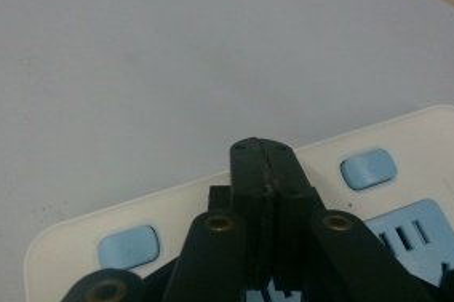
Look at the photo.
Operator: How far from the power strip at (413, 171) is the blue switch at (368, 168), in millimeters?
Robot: 16
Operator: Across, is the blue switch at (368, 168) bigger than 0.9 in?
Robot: nope
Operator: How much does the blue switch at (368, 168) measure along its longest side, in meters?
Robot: 0.018
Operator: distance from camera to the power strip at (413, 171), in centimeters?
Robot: 12.0
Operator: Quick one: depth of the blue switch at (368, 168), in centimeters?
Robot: 11.8
